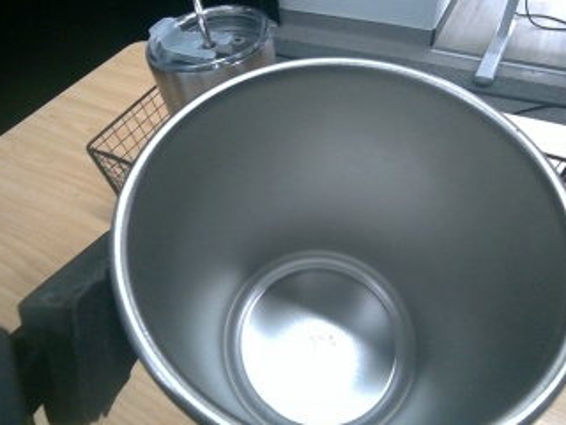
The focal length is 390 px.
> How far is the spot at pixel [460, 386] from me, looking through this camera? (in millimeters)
78 mm.
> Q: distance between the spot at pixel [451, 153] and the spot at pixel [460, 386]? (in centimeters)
5.0 cm.
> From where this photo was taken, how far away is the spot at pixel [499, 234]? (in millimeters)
80 mm.
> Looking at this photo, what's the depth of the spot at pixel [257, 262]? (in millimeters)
109 mm.
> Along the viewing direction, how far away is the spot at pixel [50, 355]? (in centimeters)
6.2 cm.
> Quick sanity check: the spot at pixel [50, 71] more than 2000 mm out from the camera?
No.
